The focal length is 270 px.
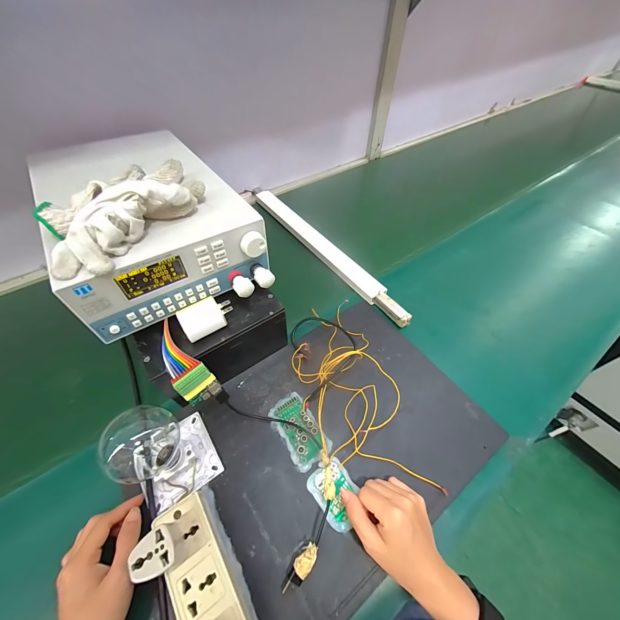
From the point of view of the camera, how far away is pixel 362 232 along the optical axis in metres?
1.269

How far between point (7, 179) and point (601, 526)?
1934 millimetres

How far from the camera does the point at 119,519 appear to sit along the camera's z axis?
0.286m

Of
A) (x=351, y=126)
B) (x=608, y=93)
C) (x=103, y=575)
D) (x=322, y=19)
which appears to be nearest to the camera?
(x=103, y=575)

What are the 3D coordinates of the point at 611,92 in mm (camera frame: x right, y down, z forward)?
(1768, -1275, 1578)

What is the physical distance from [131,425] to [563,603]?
50.26 inches

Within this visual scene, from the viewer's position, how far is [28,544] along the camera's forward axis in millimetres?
298

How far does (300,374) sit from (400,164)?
1155 millimetres

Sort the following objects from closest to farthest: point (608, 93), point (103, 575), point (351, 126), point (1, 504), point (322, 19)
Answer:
point (103, 575) < point (1, 504) < point (322, 19) < point (351, 126) < point (608, 93)

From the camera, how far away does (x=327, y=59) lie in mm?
642

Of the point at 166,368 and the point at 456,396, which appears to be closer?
the point at 166,368

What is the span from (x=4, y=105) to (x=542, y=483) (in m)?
1.791

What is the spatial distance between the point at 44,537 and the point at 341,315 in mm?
468

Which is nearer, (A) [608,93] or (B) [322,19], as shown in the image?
(B) [322,19]

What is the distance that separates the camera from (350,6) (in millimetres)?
594

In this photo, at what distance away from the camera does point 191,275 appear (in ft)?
1.028

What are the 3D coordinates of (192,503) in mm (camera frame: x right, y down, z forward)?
(-130, 214, 297)

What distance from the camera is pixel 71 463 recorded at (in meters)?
0.342

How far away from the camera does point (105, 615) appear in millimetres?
234

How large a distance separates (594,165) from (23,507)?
1509mm

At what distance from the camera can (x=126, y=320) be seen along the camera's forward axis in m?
0.299

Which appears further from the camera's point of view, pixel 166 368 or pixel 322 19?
pixel 322 19

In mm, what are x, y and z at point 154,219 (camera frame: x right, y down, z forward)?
(-180, -105, 310)
